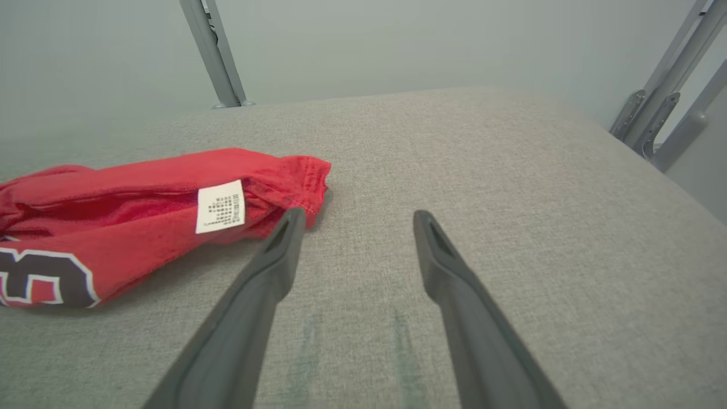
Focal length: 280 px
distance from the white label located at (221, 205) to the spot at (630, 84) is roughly 980 millimetres
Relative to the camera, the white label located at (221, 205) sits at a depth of 154 millimetres.
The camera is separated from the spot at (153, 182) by 158 millimetres.
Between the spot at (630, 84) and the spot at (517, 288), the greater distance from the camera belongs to the spot at (630, 84).
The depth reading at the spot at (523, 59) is 620 millimetres.
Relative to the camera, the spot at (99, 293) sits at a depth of 142 millimetres.
